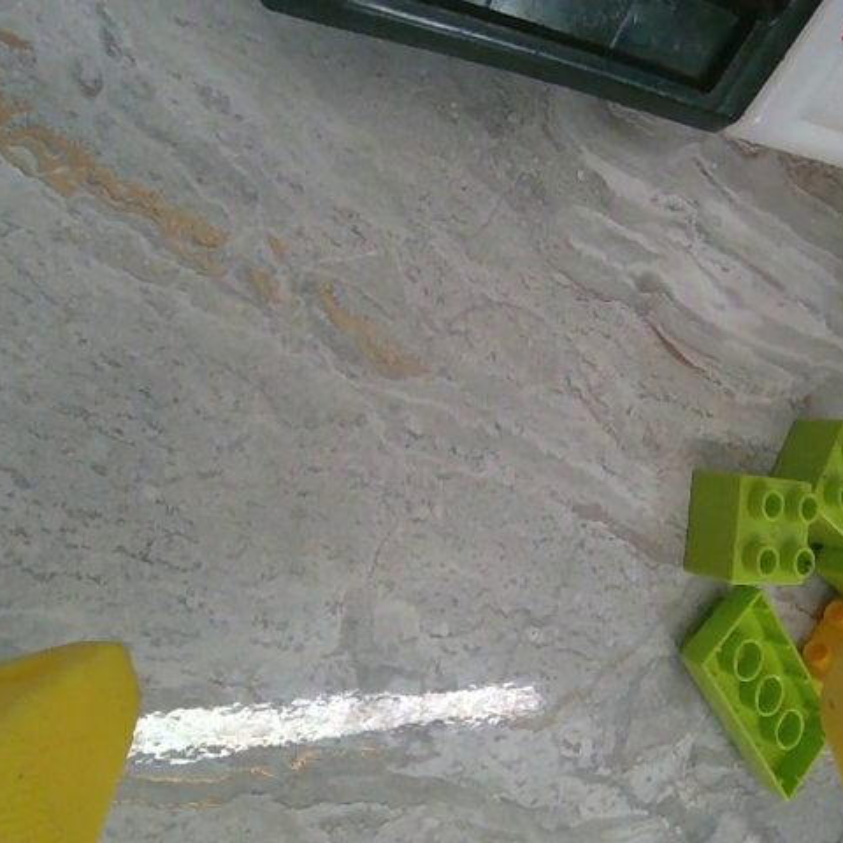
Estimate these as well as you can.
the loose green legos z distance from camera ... 19.8 cm.
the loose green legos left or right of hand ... Right.
